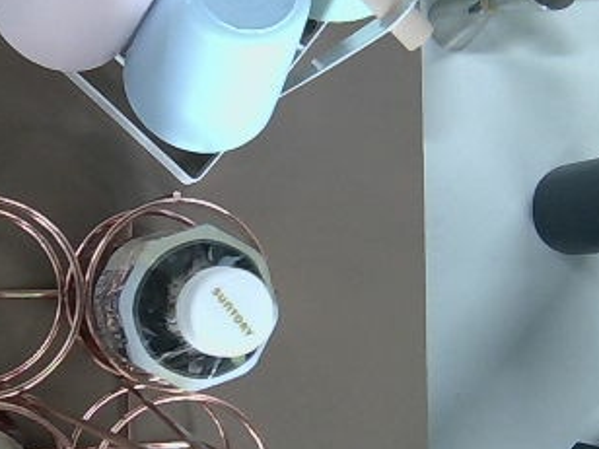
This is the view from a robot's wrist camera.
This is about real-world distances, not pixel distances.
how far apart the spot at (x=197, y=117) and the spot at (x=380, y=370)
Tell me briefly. Around 22.8 cm.
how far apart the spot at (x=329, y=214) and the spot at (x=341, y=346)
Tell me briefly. Around 7.9 cm.
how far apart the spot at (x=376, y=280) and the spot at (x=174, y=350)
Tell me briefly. Around 22.4 cm.
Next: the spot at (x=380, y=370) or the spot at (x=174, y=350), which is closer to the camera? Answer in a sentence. It's the spot at (x=174, y=350).
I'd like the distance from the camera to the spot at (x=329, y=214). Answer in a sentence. The camera is 54.6 cm from the spot at (x=329, y=214).
